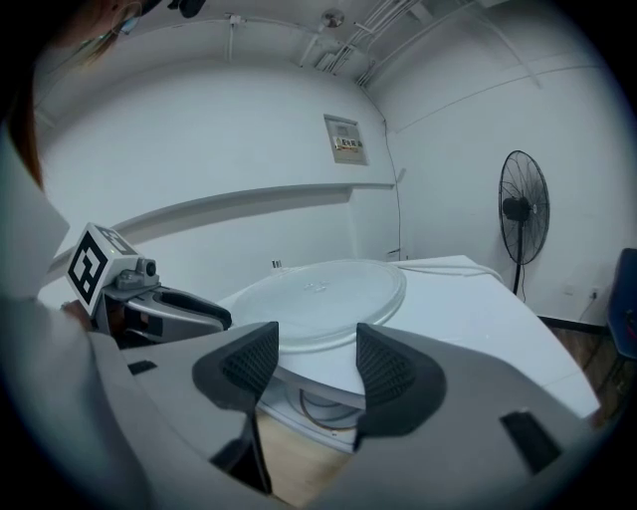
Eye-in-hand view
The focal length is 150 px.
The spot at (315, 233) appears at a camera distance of 4.4 ft.
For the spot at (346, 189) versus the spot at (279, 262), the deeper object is the spot at (346, 189).
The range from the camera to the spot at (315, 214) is 4.4 ft.
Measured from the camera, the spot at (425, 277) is 0.6 ft away.
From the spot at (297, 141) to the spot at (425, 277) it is 4.4 ft.
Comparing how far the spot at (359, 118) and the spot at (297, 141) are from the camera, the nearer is the spot at (297, 141).
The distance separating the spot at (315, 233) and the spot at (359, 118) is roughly 4.8 ft.
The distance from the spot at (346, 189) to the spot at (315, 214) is 1.5 ft.
